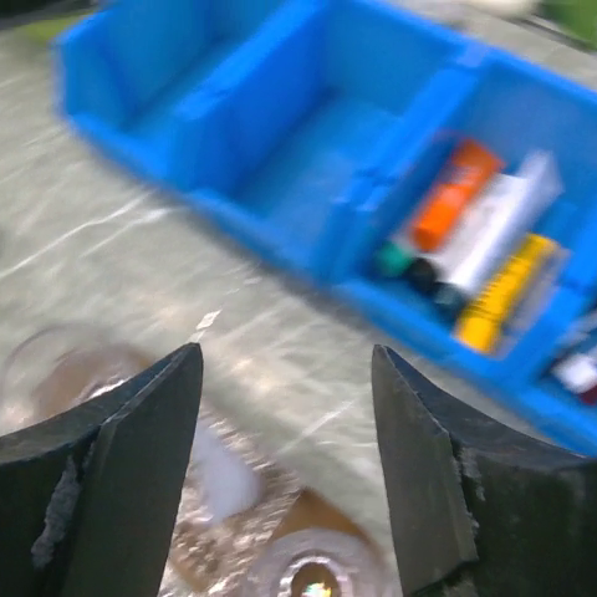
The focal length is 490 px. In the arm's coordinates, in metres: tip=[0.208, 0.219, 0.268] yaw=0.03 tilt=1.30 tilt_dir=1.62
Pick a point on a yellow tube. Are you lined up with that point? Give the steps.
Yellow tube: pixel (479, 328)
Going straight down, the gripper lands at: (312, 455)
Gap right in the picture ≈ 0.136 m
Gap up in the picture ≈ 0.095 m
Picture right, in the arm's axes = (cos(yaw), sin(yaw)) = (cos(0.03), sin(0.03)) = (1.000, 0.030)
Picture up, in the arm's axes = (-sin(yaw), cos(yaw)) = (-0.030, 1.000)
Move = gap right × picture right + gap up × picture up = 0.136 × (1.000, 0.030) + 0.095 × (-0.030, 1.000) = (0.133, 0.099) m
Target = tip + move = (0.208, 0.219) + (0.133, 0.099) = (0.341, 0.318) m
Distance to move = √(0.133² + 0.099²) = 0.166 m
Lined up (within 0.02 m)? 0.166 ≥ 0.02, so no
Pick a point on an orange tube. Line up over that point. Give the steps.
Orange tube: pixel (473, 164)
Going straight down, the gripper lands at: (312, 455)
Gap right in the picture ≈ 0.152 m
Gap up in the picture ≈ 0.258 m
Picture right, in the arm's axes = (cos(yaw), sin(yaw)) = (cos(0.03), sin(0.03)) = (1.000, 0.030)
Picture up, in the arm's axes = (-sin(yaw), cos(yaw)) = (-0.030, 1.000)
Move = gap right × picture right + gap up × picture up = 0.152 × (1.000, 0.030) + 0.258 × (-0.030, 1.000) = (0.144, 0.263) m
Target = tip + move = (0.208, 0.219) + (0.144, 0.263) = (0.352, 0.482) m
Distance to move = √(0.144² + 0.263²) = 0.300 m
Lined up before moving (within 0.02 m)? 0.300 ≥ 0.02, so no
